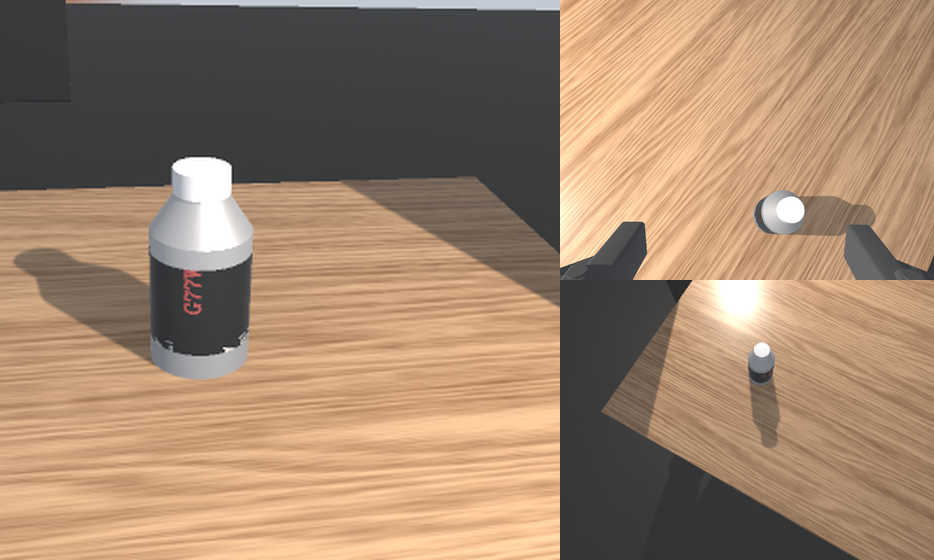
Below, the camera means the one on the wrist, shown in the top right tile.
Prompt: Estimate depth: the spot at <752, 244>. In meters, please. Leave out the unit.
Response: 0.412

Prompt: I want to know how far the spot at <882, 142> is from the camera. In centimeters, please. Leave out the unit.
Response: 49.5

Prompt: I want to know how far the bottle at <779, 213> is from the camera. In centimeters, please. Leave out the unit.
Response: 32.3

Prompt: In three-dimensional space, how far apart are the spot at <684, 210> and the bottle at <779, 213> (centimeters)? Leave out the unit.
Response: 15.8

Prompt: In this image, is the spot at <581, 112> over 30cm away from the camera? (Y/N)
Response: Y.

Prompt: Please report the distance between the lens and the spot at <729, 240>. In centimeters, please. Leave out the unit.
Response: 40.8

